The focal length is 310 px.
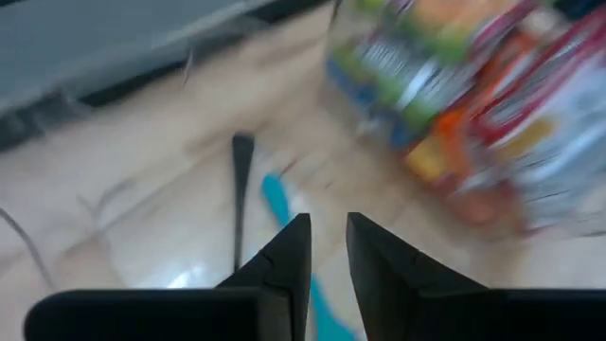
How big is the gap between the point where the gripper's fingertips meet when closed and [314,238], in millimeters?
150

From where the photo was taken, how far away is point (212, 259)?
23.2cm

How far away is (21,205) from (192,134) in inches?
5.18

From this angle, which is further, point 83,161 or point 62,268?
point 83,161

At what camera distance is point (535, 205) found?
22.5 centimetres

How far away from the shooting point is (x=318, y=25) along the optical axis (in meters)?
0.374

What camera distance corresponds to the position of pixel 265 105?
0.305 meters

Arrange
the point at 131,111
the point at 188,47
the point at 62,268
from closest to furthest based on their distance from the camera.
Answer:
the point at 62,268
the point at 131,111
the point at 188,47

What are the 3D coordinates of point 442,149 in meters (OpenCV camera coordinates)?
(0.118, -0.021, 0.263)

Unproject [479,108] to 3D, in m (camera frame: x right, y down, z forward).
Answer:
(0.129, -0.048, 0.224)

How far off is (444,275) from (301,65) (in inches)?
12.21

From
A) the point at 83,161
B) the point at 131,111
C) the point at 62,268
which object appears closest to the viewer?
the point at 62,268

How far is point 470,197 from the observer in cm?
26.4

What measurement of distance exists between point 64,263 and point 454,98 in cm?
31.0

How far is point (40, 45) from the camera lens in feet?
0.918

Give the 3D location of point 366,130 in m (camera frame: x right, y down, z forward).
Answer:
(0.064, -0.045, 0.317)

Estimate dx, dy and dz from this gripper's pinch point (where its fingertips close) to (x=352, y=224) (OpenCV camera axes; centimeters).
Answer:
(0.5, -0.3, -1.4)

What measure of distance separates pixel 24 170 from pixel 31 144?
0.023 meters

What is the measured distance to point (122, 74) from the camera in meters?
0.276

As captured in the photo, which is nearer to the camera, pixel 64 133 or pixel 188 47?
pixel 64 133

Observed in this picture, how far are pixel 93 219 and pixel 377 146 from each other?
254mm

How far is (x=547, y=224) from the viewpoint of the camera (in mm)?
233

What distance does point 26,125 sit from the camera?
9.41 inches

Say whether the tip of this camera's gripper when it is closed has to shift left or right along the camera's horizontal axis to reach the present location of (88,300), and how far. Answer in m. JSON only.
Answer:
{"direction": "left", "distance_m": 0.035}

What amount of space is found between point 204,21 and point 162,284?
0.266 metres

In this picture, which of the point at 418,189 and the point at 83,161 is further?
the point at 418,189

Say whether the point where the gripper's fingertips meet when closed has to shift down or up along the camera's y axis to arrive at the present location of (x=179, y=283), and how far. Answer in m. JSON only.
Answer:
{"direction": "down", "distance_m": 0.060}
